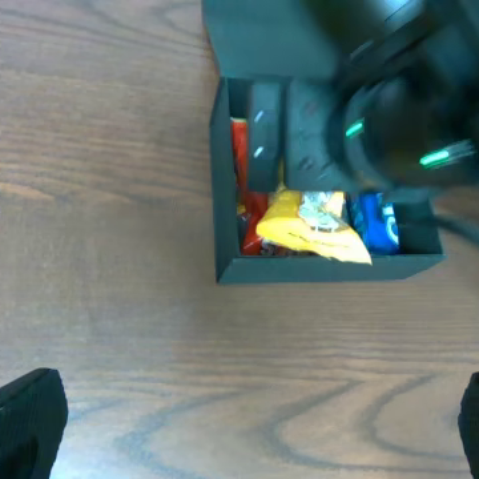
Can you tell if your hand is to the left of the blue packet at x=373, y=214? yes
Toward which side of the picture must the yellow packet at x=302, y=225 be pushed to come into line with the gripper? left
